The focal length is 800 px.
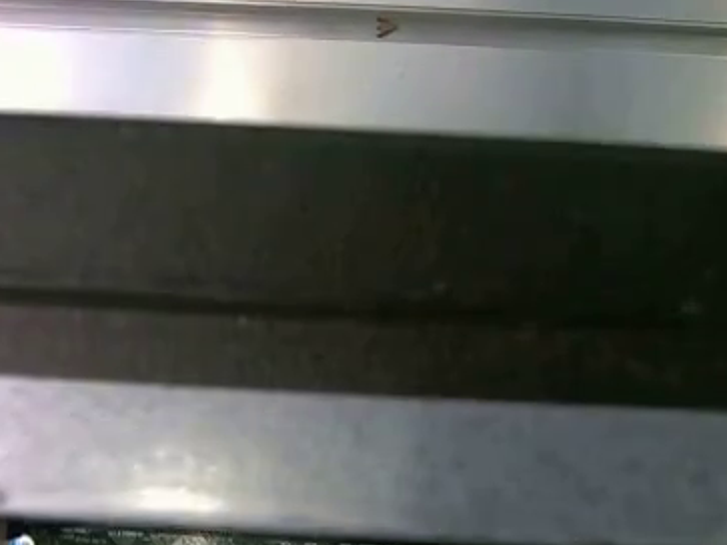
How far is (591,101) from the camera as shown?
0.694 ft

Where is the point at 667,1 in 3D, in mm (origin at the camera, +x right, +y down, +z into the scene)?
(82, -73, 210)

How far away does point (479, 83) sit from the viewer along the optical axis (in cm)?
21.5

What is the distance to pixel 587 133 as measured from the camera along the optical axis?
0.211 m

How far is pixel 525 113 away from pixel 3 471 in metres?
0.193

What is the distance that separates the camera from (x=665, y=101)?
0.209 meters

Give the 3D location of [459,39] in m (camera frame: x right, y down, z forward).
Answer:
(0.026, -0.063, 0.217)

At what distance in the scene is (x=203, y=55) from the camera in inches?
8.77

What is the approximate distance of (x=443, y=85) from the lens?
21.6 centimetres

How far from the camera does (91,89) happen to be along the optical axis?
225 millimetres

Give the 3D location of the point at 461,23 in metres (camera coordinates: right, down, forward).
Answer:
(0.027, -0.067, 0.217)

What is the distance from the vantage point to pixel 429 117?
216 millimetres

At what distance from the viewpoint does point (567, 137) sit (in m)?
0.212
